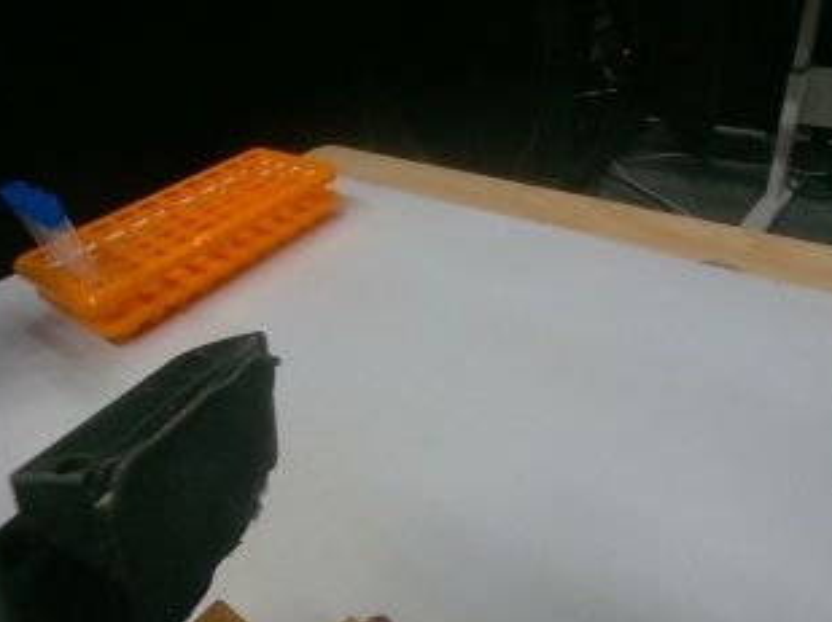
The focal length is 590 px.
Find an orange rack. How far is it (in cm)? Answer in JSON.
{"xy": [176, 243], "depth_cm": 46.0}
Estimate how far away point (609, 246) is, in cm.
47.2
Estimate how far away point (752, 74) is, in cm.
185.9
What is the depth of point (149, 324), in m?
0.45
